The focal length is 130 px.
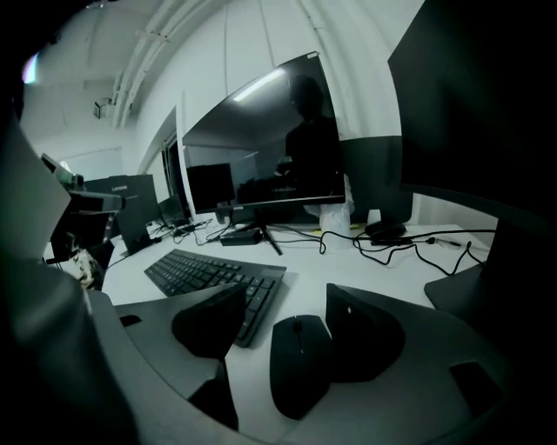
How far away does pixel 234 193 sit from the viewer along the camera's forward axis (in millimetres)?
395

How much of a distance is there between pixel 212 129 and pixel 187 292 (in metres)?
0.473

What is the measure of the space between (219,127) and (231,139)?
77 mm

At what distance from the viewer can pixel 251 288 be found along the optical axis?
0.598 ft

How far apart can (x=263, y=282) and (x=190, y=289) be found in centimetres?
14.1

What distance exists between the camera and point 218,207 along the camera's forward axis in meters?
0.454

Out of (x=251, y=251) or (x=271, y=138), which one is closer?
(x=271, y=138)

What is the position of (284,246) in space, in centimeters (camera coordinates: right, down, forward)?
(0.0, 6.7, 34.4)

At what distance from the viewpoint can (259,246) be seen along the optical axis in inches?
14.53

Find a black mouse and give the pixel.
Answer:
(298, 361)

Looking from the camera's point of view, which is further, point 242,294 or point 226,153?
point 226,153

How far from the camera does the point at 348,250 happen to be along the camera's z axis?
274 mm

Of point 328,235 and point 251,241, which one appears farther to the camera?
point 251,241

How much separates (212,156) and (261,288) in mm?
441

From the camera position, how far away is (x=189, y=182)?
1.671ft

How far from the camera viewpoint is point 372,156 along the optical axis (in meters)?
0.287

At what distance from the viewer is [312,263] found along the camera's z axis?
0.257m

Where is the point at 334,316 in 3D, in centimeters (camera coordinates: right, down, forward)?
(3.6, 6.8, 7.7)
